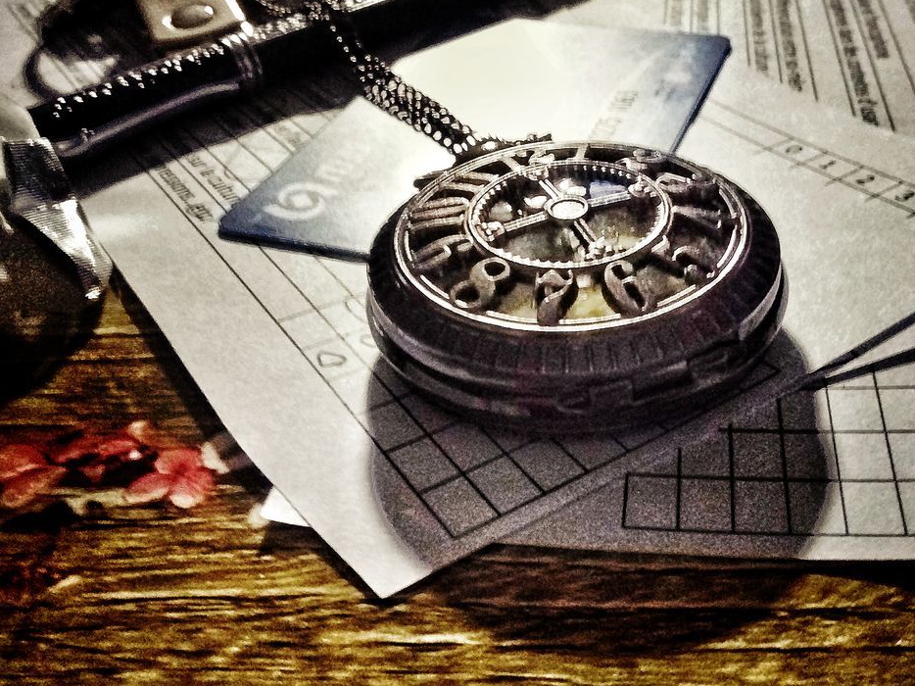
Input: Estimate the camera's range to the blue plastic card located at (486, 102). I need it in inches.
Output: The blue plastic card located at (486, 102) is at a depth of 11.1 inches.
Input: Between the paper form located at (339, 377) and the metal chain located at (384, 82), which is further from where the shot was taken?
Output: Depth comparison of the metal chain located at (384, 82) and the paper form located at (339, 377): the farther is the metal chain.
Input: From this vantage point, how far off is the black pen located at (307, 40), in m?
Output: Seen from the camera, the black pen located at (307, 40) lies at a depth of 0.290 metres.
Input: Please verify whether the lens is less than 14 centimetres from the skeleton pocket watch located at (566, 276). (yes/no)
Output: No
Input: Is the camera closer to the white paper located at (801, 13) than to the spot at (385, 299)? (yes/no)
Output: No
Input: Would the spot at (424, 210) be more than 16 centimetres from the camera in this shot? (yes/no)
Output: Yes
